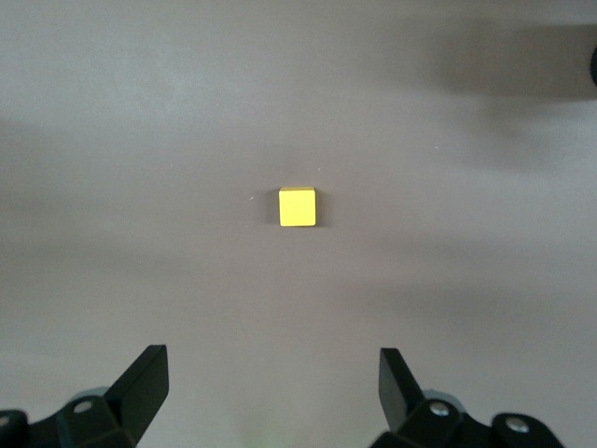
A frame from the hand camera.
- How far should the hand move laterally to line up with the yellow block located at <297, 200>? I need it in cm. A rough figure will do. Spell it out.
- right one centimetre
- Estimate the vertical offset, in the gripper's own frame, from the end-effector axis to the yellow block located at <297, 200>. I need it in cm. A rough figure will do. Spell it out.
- up six centimetres
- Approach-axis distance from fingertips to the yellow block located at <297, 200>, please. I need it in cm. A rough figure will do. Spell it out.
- thirty-five centimetres
